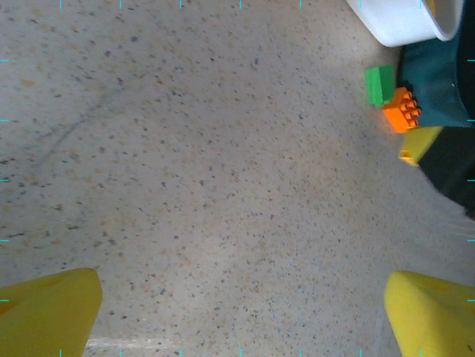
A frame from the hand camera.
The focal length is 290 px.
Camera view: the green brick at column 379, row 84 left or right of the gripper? right
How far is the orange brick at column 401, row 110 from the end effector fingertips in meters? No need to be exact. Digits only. 0.33
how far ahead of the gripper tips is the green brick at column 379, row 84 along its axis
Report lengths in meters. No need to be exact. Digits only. 0.26
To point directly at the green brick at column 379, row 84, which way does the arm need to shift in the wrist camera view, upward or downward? up
